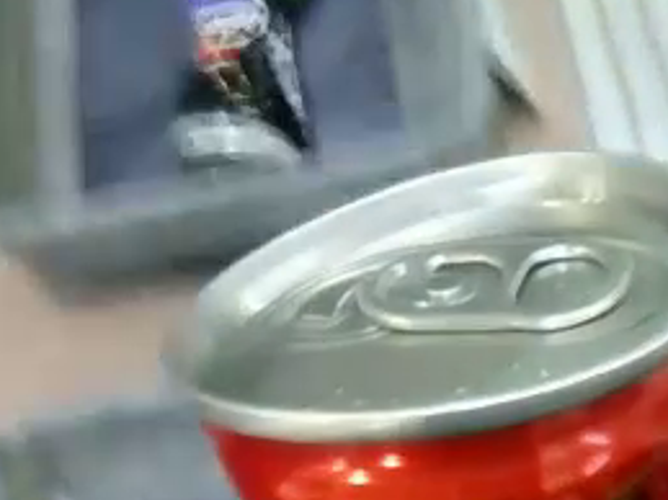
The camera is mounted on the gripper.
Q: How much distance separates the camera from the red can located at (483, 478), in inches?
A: It's 3.4 inches away.
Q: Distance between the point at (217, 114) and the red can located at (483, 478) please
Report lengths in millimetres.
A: Looks like 321 millimetres.
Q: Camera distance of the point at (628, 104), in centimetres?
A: Looks like 59.0 centimetres.
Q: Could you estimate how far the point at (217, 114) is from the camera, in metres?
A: Looks like 0.391 metres.
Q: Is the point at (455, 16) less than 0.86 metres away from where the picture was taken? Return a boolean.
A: True
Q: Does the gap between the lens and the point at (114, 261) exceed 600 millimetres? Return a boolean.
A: False
